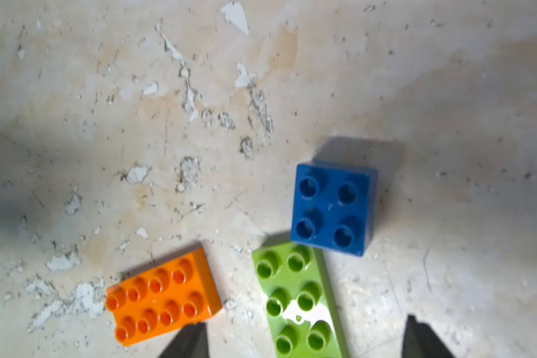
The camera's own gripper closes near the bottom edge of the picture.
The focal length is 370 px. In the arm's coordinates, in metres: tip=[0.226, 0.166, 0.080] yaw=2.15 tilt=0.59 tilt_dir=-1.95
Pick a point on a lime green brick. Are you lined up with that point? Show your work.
Lime green brick: pixel (302, 315)
Where the gripper would land: (355, 257)
Error right in the image ≈ -0.023 m
Error up in the image ≈ -0.024 m
Image right, in the arm's axes = (cos(yaw), sin(yaw)) = (cos(2.15), sin(2.15)) = (-0.547, 0.837)
Image up, in the arm's axes = (-sin(yaw), cos(yaw)) = (-0.837, -0.547)
Move = error right × image right + error up × image up = -0.023 × (-0.547, 0.837) + (-0.024) × (-0.837, -0.547) = (0.033, -0.006) m
Target = tip + move = (0.226, 0.166) + (0.033, -0.006) = (0.259, 0.160) m
Length of the move = √(0.033² + (-0.006)²) = 0.034 m
Lined up (within 0.02 m)? 0.034 ≥ 0.02, so no
